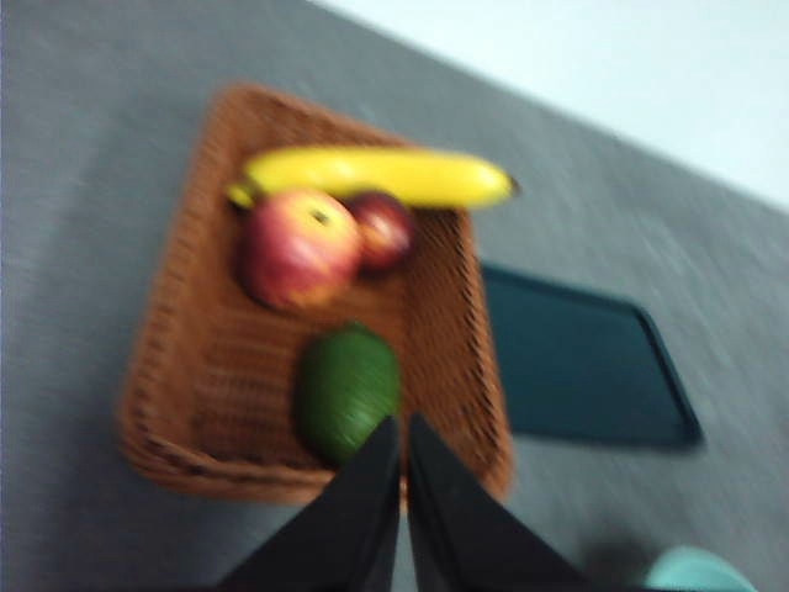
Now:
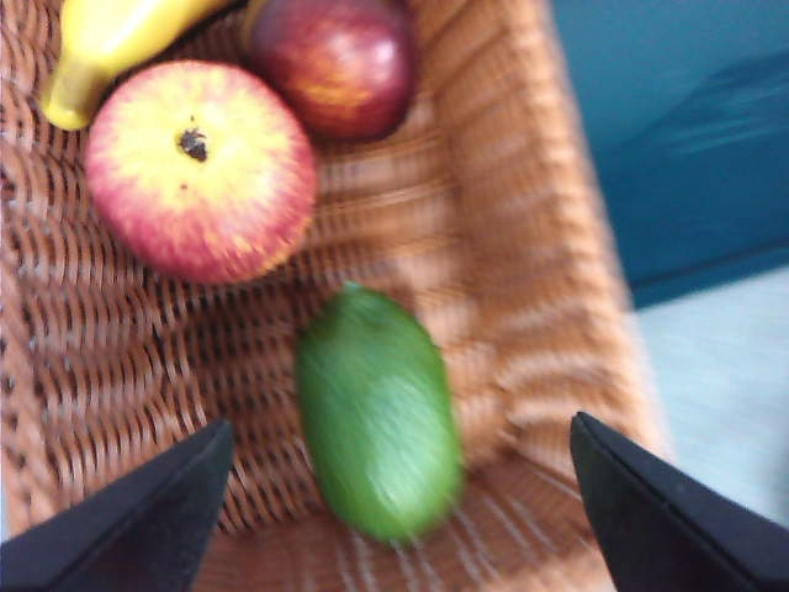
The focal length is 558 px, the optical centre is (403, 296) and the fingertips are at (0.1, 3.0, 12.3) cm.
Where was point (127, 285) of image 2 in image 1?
[227, 281]
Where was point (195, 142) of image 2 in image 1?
[320, 215]
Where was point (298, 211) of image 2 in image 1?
[345, 271]
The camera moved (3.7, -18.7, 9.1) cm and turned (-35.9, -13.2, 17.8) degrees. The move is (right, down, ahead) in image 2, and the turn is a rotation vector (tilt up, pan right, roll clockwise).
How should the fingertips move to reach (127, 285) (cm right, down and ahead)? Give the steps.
Match in image 1: (227, 281)
Lens distortion: small
With the camera's turn undone = (227, 281) rotated by (35.9, 13.2, -17.8) degrees = (284, -63)
Parallax in y = -63 - 285 = -348 px
Pixels from centre = -63 - 296 = -359 px
Depth = (focal length * move down - pixels from centre * move ahead) / parallax = (558 * (-18.7) - (-359) * 9.1) / (-348) = (-10434.6 - (-3266.9)) / (-348) = -7167.7 / (-348) = 20.6 cm
Right of the camera = (x - centre x) * depth / focal length = (127 - 403) * 20.6 / 558 = -10.2 cm
Down from the camera = (y - centre y) * depth / focal length = (285 - 296) * 20.6 / 558 = -0.4 cm
Offset = (right, down, depth) - fingertips = (-10.2, -0.4, 20.6) - (0.1, 3.0, 12.3) = (-10.3, -3.4, 8.3) cm
Between the fingers? no
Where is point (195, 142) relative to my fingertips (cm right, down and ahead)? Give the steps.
Match in image 1: (320, 215)
Lens distortion: small
With the camera's turn undone = (320, 215) rotated by (35.9, 13.2, -17.8) degrees = (350, -211)
Parallax in y = -211 - 142 = -353 px
Pixels from centre = -211 - 296 = -507 px
Depth = (focal length * move down - pixels from centre * move ahead) / parallax = (558 * (-18.7) - (-507) * 9.1) / (-353) = (-10434.6 - (-4613.7)) / (-353) = -5820.9 / (-353) = 16.5 cm
Right of the camera = (x - centre x) * depth / focal length = (195 - 403) * 16.5 / 558 = -6.2 cm
Down from the camera = (y - centre y) * depth / focal length = (142 - 296) * 16.5 / 558 = -4.6 cm
Offset = (right, down, depth) - fingertips = (-6.2, -4.6, 16.5) - (0.1, 3.0, 12.3) = (-6.3, -7.6, 4.2) cm
Between the fingers? no
